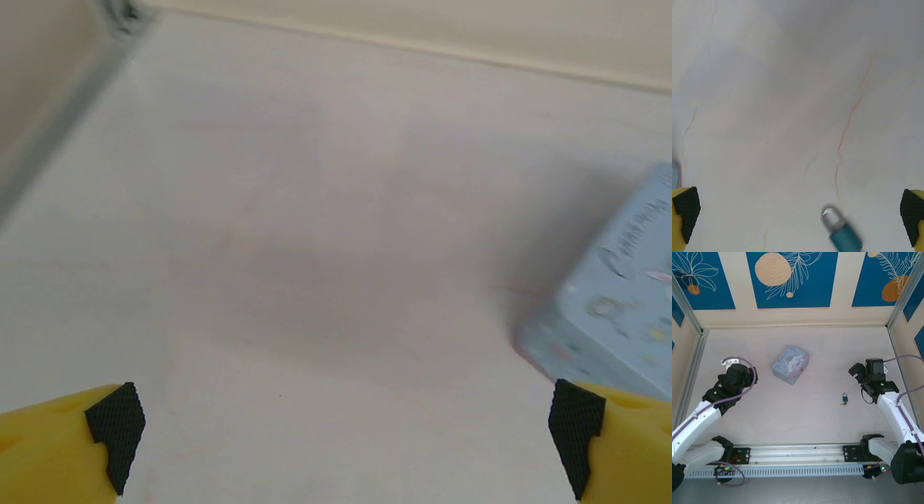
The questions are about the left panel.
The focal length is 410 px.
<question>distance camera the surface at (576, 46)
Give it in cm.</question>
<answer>approx. 47.6 centimeters</answer>
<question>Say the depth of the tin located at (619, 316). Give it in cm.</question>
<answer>approx. 24.2 centimeters</answer>
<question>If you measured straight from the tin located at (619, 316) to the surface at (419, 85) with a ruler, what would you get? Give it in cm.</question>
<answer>approx. 31.9 centimeters</answer>
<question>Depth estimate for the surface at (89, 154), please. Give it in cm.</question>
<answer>approx. 38.5 centimeters</answer>
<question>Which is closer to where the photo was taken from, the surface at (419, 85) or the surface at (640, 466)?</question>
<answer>the surface at (640, 466)</answer>
